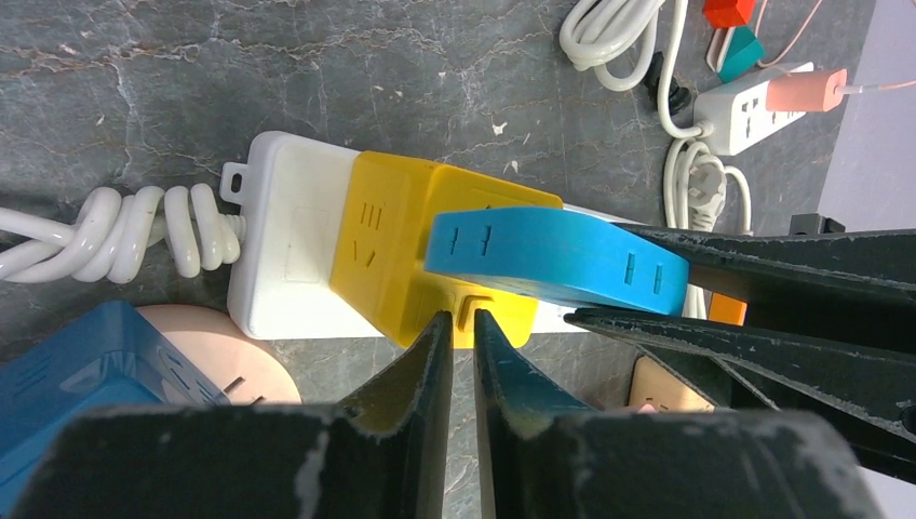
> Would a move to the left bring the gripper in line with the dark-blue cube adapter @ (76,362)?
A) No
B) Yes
B
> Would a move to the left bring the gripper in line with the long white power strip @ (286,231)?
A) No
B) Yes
B
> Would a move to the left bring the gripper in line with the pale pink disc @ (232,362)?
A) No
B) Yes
B
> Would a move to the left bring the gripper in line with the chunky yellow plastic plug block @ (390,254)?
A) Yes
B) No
A
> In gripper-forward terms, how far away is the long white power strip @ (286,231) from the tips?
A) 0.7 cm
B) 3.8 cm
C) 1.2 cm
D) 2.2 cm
B
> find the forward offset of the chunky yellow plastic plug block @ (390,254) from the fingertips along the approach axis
1.7 cm.
